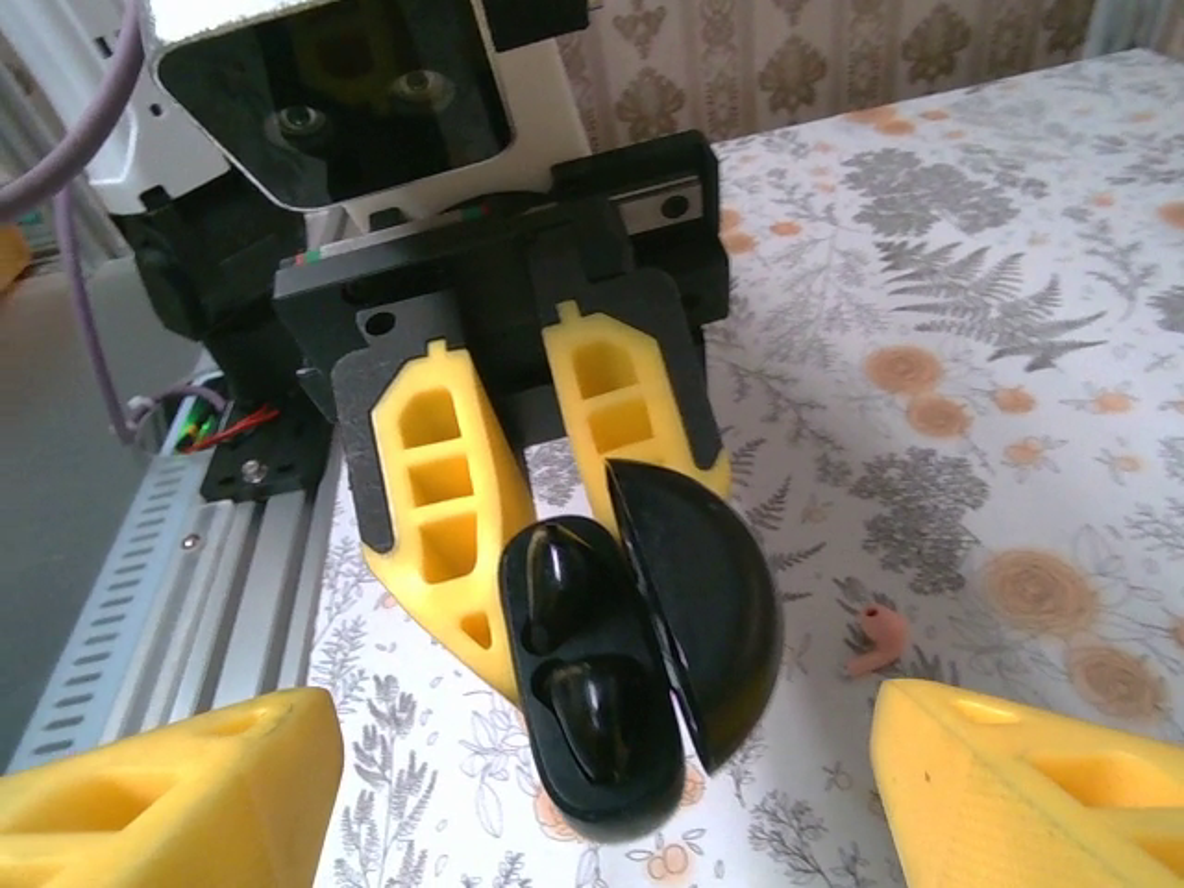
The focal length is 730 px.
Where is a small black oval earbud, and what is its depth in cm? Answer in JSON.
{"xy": [598, 692], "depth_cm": 9.6}
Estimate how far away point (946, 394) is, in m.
0.38
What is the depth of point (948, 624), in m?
0.28
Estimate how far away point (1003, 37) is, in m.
0.70
